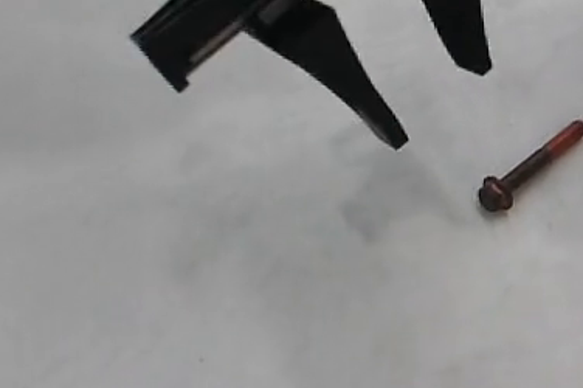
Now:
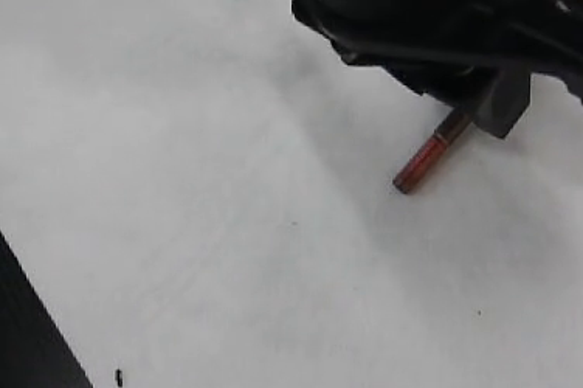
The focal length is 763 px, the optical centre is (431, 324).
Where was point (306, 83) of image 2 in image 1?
[238, 233]
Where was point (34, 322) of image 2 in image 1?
out of view
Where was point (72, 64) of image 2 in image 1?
[18, 168]
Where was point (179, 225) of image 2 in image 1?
[89, 340]
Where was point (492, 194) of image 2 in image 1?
[387, 367]
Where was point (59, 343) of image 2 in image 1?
out of view
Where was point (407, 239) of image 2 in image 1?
out of view
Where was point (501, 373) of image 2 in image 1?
out of view
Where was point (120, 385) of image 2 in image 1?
out of view
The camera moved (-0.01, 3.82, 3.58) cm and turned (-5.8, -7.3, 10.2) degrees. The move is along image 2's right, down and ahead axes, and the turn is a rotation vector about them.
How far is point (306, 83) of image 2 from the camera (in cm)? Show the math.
Match in image 1: (238, 233)
Lens distortion: small
With the camera's turn undone = (238, 233) rotated by (5.8, 7.3, -10.2) degrees = (317, 184)
Shift in y = 184 - 83 = 101 px
Pixels from centre = 184 - 324 = -140 px
Depth = (focal length * move down - pixels from centre * move ahead) / shift = (763 * 3.82 - (-140) * 3.58) / 101 = (2914.66 - (-501.2)) / 101 = 3415.86 / 101 = 33.8 cm
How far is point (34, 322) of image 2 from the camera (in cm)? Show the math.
Match in image 1: out of view, so can't triangulate
Depth by eye: about 34.9 cm
